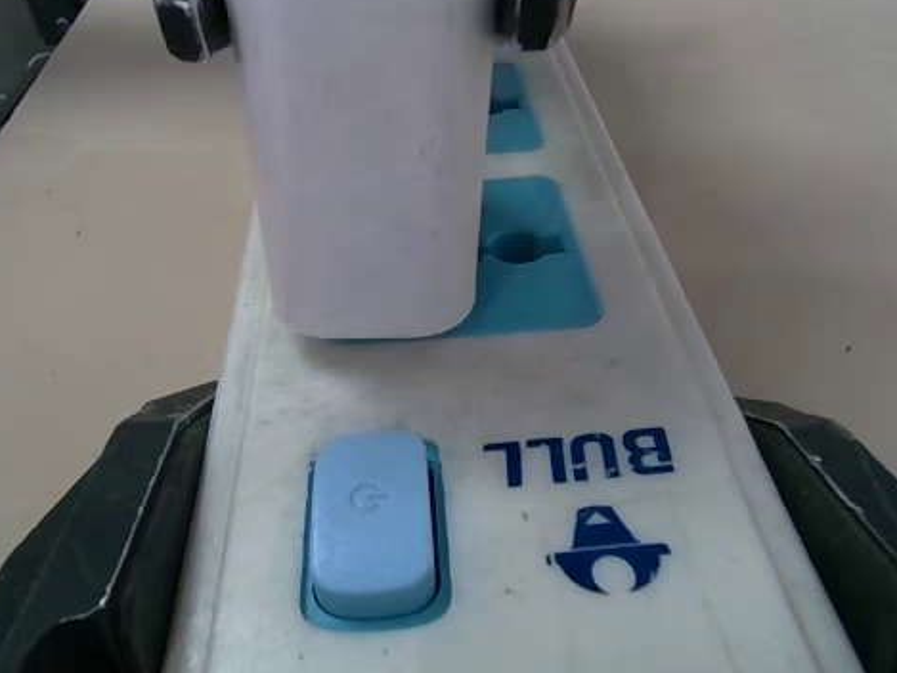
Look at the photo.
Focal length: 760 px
> How much does the blue switch at x=368, y=526 measure along its longest side? Reply in plain English.
The actual length of the blue switch at x=368, y=526 is close to 0.7 inches.
> Need the closer of the blue socket at x=536, y=272 and the blue switch at x=368, y=526 to the camera. Reply in plain English.
Comparing the blue socket at x=536, y=272 and the blue switch at x=368, y=526, the smaller distance from the camera belongs to the blue switch.
> Based on this photo, what's the distance between the blue switch at x=368, y=526 and the power strip at x=641, y=509? Reply in plain English.
Measured in 3D, the distance from the blue switch at x=368, y=526 to the power strip at x=641, y=509 is 1.0 inches.
> How far is the charger at x=356, y=108 from where the picture was taken? Reply in plain English.
The distance between the camera and the charger at x=356, y=108 comes out to 2.8 inches.
> Measure the width of the blue switch at x=368, y=526 from the image. Reply in plain English.
A grasp on the blue switch at x=368, y=526 requires a jaw opening of about 0.4 inches.
